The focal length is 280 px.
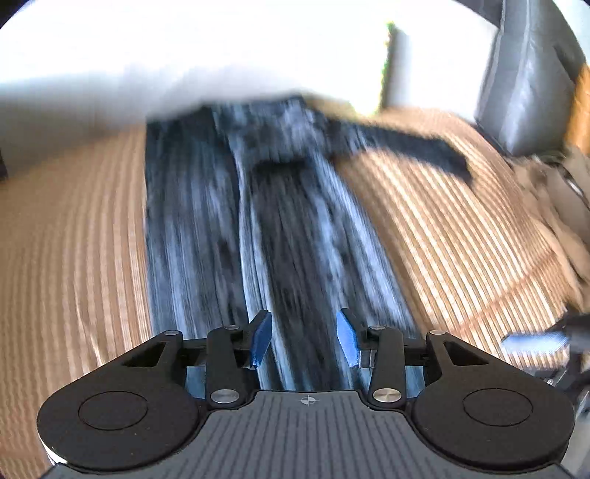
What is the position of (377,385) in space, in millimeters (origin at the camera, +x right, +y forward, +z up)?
(20, 63, -36)

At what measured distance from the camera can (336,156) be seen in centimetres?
37.1

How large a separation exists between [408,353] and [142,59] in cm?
49.6

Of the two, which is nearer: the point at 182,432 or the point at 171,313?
the point at 182,432

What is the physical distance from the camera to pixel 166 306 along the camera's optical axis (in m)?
0.216

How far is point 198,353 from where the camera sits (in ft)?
0.283

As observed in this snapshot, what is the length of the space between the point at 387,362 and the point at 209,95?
0.501m

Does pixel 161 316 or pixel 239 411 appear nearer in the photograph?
pixel 239 411

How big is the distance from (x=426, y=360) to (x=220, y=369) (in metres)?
0.067

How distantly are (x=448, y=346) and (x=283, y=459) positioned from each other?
0.224 ft

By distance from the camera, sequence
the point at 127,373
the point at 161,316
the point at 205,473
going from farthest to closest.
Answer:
the point at 161,316
the point at 127,373
the point at 205,473

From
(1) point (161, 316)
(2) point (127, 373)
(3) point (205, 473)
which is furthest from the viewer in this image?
(1) point (161, 316)

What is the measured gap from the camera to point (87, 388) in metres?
0.050

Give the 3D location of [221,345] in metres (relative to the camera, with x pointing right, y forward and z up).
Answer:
(-0.026, 0.085, -0.032)

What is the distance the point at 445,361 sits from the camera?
0.070 meters

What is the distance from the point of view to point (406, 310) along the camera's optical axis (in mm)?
258

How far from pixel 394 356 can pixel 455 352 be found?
0.025 metres

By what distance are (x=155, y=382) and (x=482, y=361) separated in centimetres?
9.7

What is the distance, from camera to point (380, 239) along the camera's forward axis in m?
0.301

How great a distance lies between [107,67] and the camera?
0.274 m

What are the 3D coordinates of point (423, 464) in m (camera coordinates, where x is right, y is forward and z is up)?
(0.024, 0.037, -0.043)

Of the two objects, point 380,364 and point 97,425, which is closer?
point 97,425

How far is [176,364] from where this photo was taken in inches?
2.90
